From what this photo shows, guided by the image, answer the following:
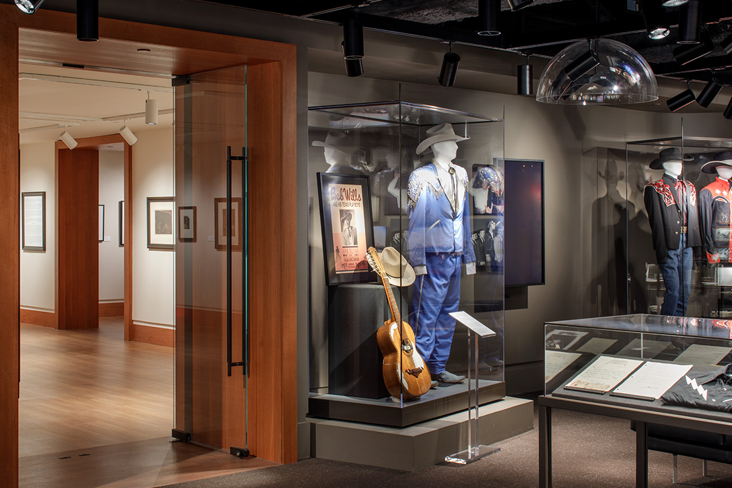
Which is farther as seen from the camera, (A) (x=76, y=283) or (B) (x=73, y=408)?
(A) (x=76, y=283)

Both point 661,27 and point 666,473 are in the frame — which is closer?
point 661,27

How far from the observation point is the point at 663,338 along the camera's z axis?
10.5ft

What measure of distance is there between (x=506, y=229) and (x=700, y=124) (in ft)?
9.45

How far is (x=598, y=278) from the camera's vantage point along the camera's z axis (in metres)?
8.19

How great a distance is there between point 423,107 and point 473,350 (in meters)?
1.72

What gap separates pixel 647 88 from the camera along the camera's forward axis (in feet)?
10.3

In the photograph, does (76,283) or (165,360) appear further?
(76,283)

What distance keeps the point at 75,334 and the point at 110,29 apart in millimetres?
8400

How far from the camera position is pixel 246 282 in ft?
17.4

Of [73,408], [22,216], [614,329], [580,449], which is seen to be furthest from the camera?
[22,216]

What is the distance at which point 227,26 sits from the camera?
16.5 ft

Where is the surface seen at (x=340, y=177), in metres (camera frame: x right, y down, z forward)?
(-0.18, -0.47, 5.55)

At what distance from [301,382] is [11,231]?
2.14 metres

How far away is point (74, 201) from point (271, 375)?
28.0 feet

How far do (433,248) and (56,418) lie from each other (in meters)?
3.46

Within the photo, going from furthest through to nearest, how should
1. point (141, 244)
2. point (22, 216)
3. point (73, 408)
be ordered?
1. point (22, 216)
2. point (141, 244)
3. point (73, 408)

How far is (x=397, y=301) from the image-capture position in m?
5.24

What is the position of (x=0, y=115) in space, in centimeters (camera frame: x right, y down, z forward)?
(-194, -68, 415)

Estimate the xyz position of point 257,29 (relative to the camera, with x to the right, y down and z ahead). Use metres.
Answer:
(-0.71, -1.40, 5.15)

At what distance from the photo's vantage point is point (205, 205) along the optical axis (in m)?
5.48

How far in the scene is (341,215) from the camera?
557 cm

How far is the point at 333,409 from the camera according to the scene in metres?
5.37
